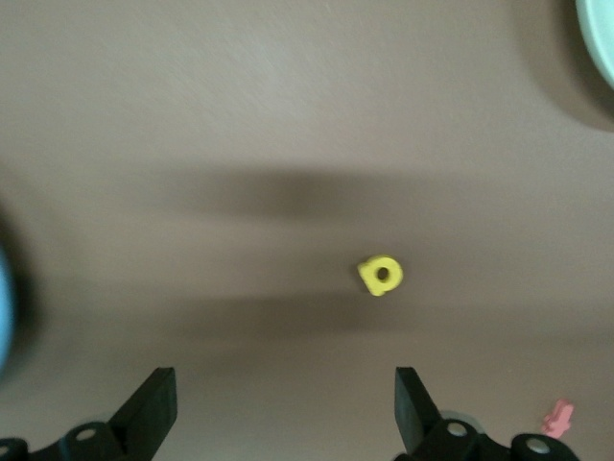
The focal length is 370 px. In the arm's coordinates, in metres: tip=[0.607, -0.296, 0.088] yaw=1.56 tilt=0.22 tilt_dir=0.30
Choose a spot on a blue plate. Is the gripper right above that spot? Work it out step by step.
Blue plate: pixel (596, 40)
Going straight down, the gripper lands at: (285, 284)
Offset right in the picture ≈ 0.181 m
Offset up in the picture ≈ 0.149 m
Picture right, in the arm's axes = (cos(yaw), sin(yaw)) = (cos(1.56), sin(1.56)) = (0.011, 1.000)
Picture up, in the arm's axes = (-sin(yaw), cos(yaw)) = (-1.000, 0.011)
Move = offset right * picture right + offset up * picture up = 0.181 * (0.011, 1.000) + 0.149 * (-1.000, 0.011) = (-0.147, 0.183) m
New position = tip + move = (0.607, -0.296) + (-0.147, 0.183) = (0.460, -0.113) m
Length of the move = sqrt((-0.147)^2 + 0.183^2) = 0.235 m
Lined up (within 0.02 m)? 0.235 >= 0.02, so no
